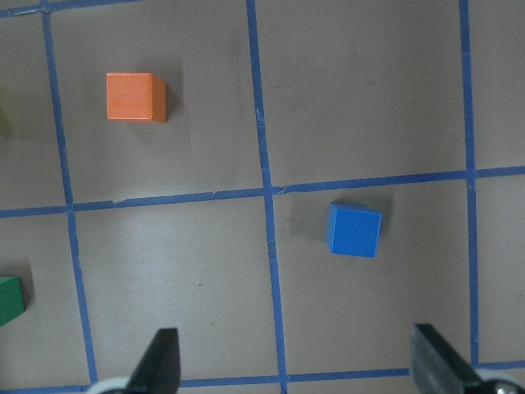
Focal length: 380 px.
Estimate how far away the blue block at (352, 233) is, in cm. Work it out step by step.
True size ≈ 5.2 cm
Endpoints: (350, 255), (356, 206)
Size in pixels = √((356 − 350)² + (255 − 206)²) = 49 px
Depth = focal length × true size / size in pixels = 380 × 5.2 / 49 = 40.3 cm
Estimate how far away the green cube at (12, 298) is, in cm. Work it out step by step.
True size ≈ 5.2 cm
Endpoints: (12, 277), (12, 319)
Size in pixels = 319 − 277 = 42 px
Depth = focal length × true size / size in pixels = 380 × 5.2 / 42 = 47.0 cm
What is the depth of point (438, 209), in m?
0.447
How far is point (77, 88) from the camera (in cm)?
45.4
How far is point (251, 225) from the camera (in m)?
0.461
